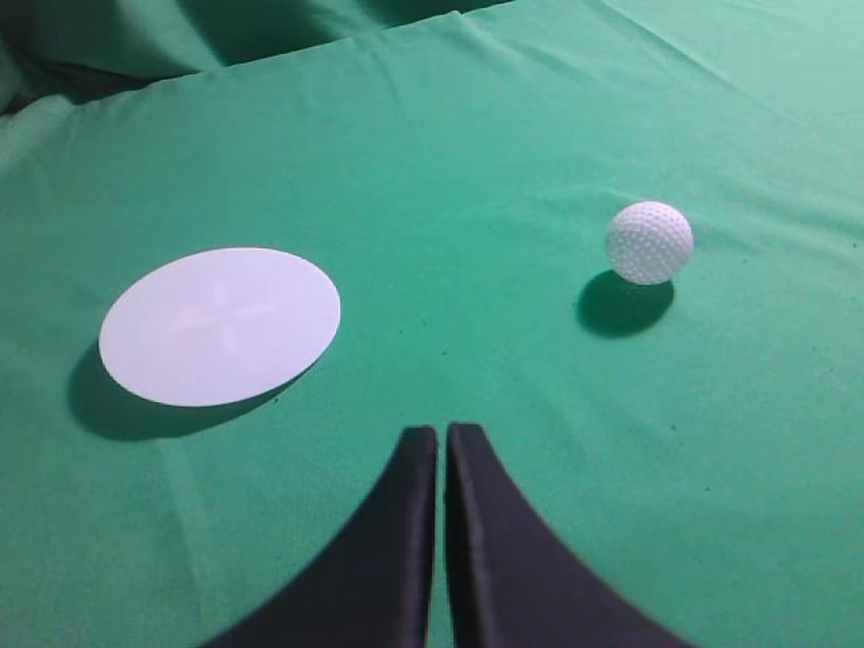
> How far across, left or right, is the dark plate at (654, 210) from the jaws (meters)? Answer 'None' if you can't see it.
None
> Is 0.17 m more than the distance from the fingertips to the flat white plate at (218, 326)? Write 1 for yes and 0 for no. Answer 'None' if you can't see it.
0
